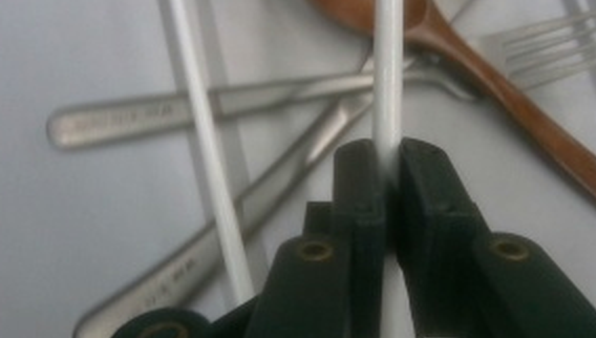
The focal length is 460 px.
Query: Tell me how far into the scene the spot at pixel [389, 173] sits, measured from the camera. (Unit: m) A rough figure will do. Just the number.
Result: 0.09
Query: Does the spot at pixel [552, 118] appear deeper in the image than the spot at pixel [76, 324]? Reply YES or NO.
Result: YES
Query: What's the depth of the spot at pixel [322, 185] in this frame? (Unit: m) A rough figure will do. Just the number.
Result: 0.16
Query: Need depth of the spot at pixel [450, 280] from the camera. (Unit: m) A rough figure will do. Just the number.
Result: 0.07
